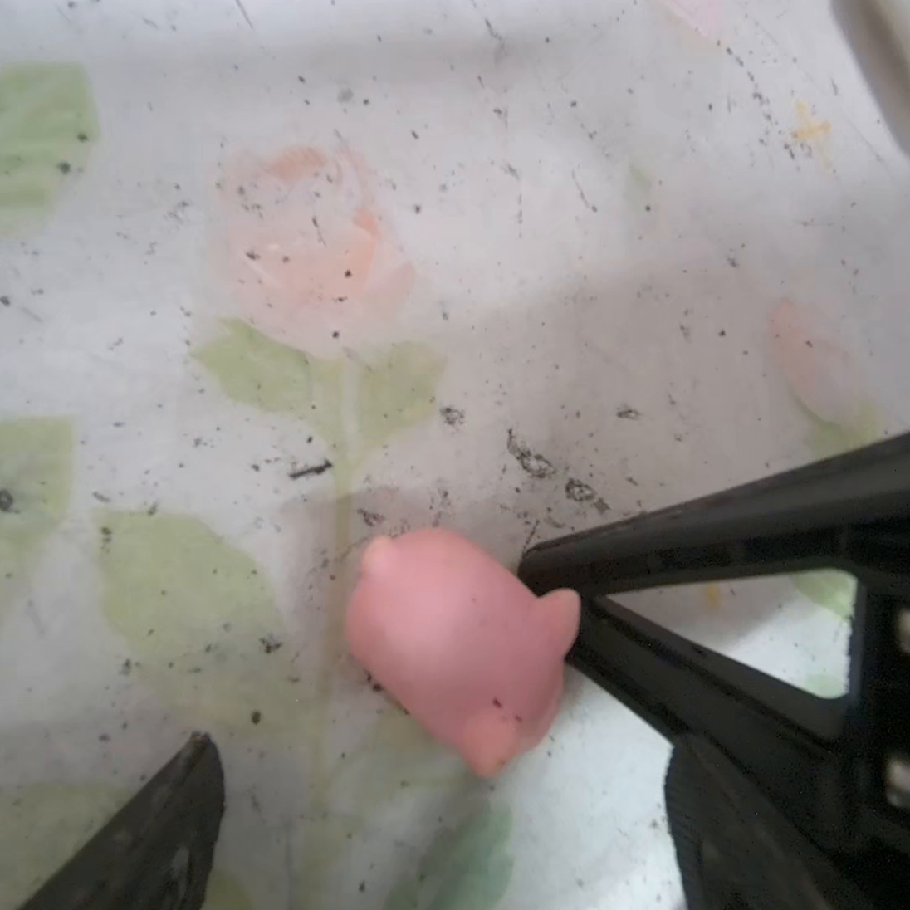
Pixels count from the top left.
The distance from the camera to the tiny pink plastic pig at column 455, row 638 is 9.5 centimetres.
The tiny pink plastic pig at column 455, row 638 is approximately 4.1 centimetres in width.
